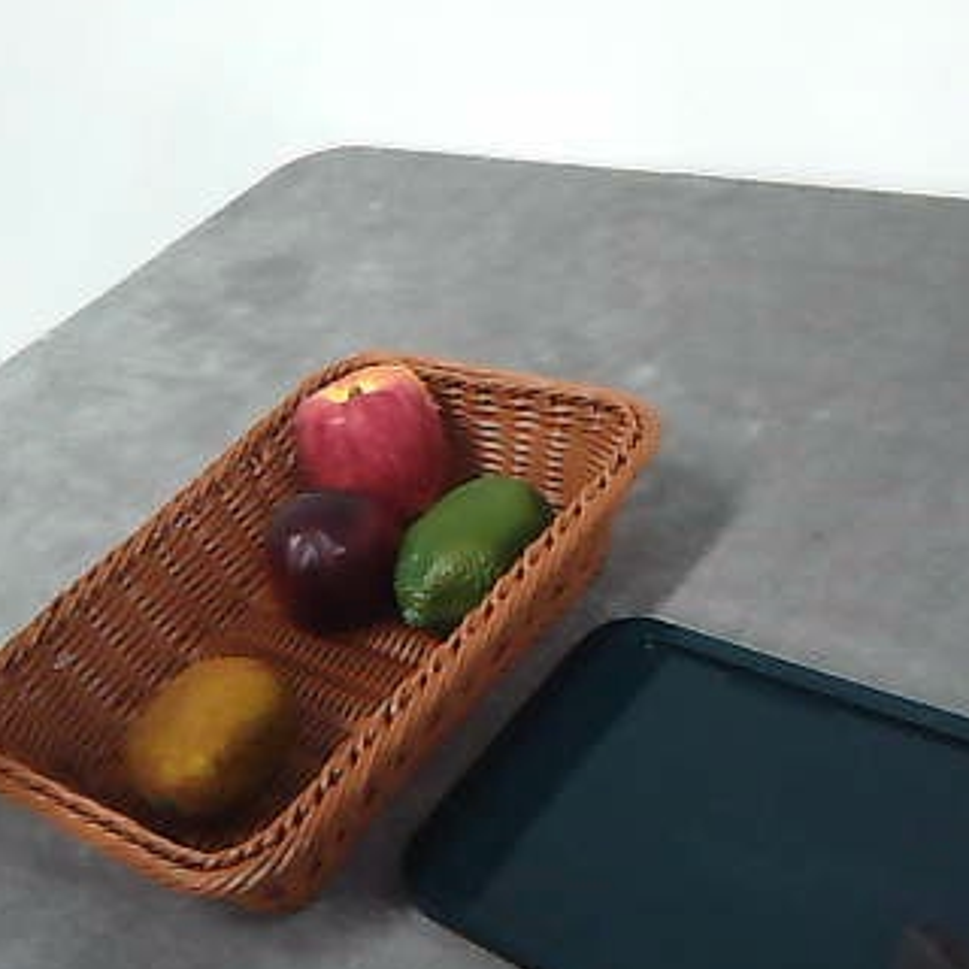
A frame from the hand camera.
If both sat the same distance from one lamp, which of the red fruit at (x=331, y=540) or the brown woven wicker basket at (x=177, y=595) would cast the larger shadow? The brown woven wicker basket
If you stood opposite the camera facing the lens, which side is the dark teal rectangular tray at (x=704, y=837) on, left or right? Left
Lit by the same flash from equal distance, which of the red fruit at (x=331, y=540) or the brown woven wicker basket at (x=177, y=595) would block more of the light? The brown woven wicker basket
